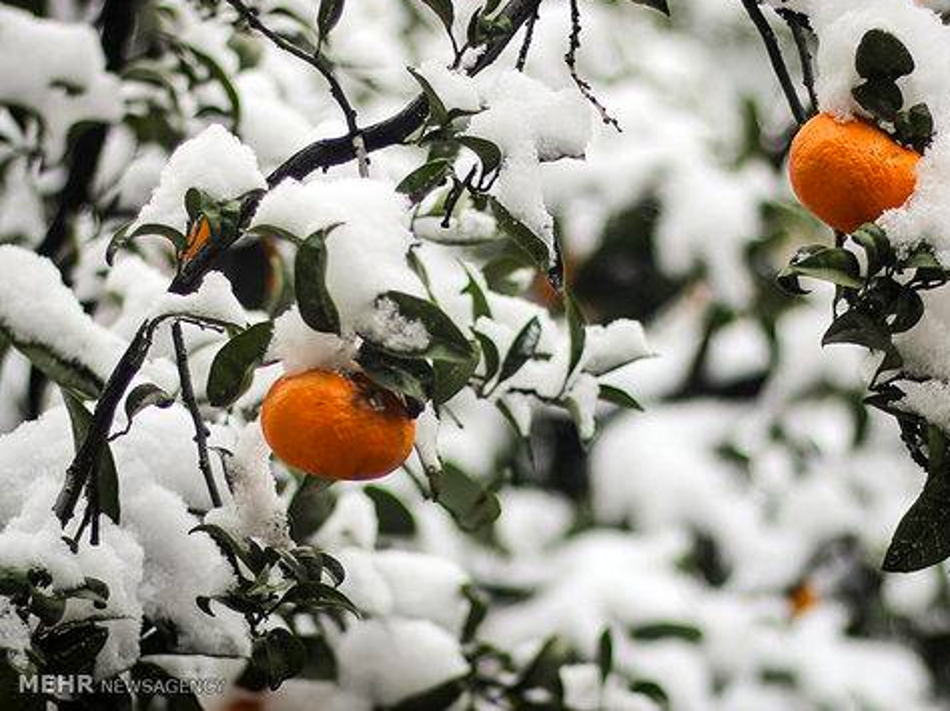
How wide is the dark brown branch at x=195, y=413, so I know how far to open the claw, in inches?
0.2 in
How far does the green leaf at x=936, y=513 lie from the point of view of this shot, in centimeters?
72.3 cm
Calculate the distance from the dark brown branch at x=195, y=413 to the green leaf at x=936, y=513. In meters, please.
0.319 m
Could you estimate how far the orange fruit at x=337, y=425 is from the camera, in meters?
0.729 m
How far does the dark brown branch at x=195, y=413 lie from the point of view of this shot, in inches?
31.2 in
